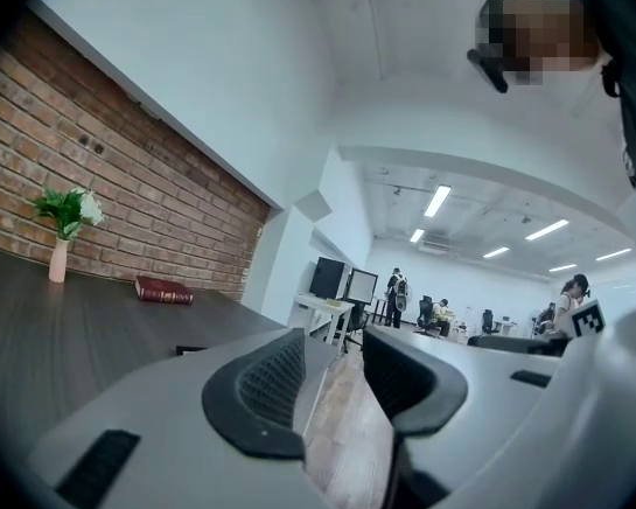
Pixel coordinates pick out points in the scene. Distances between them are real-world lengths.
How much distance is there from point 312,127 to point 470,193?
122.86 inches

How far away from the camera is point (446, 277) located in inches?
161.98

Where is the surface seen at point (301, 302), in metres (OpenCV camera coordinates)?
(-0.174, 0.506, 1.814)

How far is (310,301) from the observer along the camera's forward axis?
5.869 feet

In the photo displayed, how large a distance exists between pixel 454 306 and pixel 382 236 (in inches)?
112.57

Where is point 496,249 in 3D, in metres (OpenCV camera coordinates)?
(4.739, -0.081, 3.375)

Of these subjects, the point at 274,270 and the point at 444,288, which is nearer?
the point at 274,270

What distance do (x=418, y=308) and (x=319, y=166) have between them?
4.583 meters

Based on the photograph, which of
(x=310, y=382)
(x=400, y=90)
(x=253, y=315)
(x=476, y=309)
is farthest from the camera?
(x=476, y=309)

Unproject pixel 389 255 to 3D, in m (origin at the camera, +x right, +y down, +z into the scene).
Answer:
(2.016, 0.027, 4.750)

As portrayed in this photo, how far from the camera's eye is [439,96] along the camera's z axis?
3.541ft

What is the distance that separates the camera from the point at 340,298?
7.518 ft

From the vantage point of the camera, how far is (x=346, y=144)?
133.8 centimetres

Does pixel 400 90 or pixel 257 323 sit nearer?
pixel 257 323

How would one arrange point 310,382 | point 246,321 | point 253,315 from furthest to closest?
1. point 253,315
2. point 246,321
3. point 310,382

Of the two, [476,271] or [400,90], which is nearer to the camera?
[400,90]

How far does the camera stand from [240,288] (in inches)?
48.48

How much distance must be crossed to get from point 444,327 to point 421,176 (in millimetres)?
3756

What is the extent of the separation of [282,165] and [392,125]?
3.319ft

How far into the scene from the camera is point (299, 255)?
1.518 metres

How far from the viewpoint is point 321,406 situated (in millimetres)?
1220

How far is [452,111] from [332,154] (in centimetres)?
120.2

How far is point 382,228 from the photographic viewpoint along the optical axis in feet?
15.700
